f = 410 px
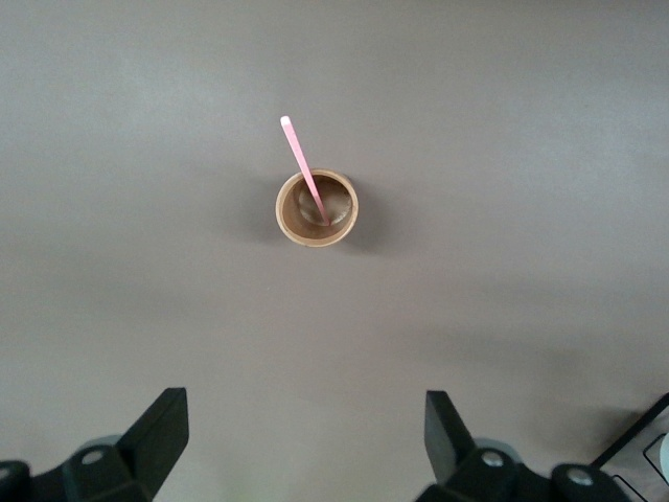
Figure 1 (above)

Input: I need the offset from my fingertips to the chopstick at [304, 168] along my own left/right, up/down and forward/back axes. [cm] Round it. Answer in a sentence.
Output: Relative to the jaws and in their own frame, the chopstick at [304, 168] is 2cm to the left, 11cm up and 24cm forward.
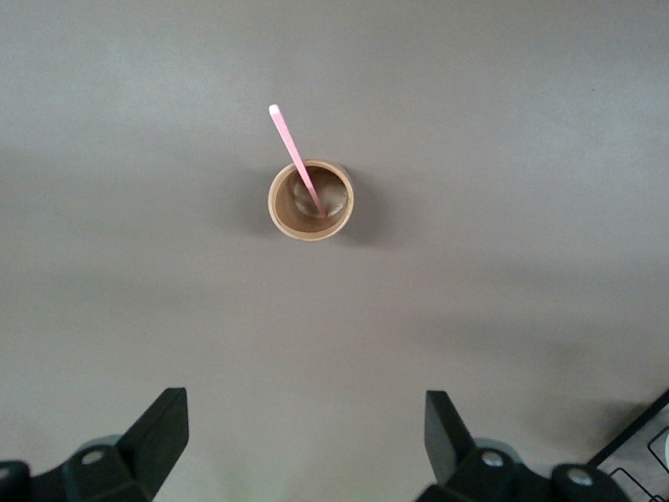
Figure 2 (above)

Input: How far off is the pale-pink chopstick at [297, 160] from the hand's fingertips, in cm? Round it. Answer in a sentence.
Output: From the end effector fingertips to the pale-pink chopstick at [297, 160] it is 25cm.
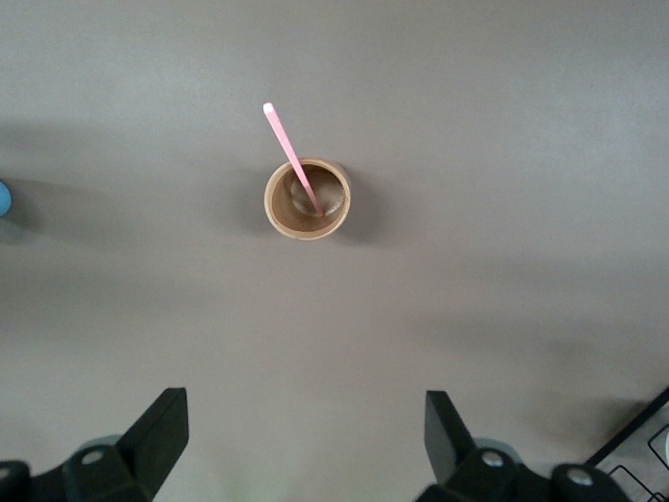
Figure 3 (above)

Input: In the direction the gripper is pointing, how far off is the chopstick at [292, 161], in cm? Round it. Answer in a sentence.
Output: Along the tool axis, the chopstick at [292, 161] sits beyond the tool tip by 22cm.
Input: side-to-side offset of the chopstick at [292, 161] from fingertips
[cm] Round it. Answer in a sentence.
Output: The lateral offset of the chopstick at [292, 161] from the gripper fingertips is 3cm to the left.
